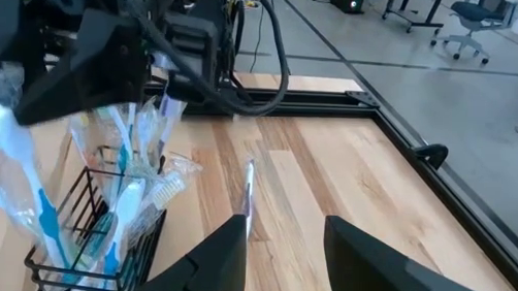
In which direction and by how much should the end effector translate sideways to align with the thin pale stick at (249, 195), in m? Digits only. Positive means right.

-0.018

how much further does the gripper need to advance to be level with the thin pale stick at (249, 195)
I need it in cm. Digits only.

34.5

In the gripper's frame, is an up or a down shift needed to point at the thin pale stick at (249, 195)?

down

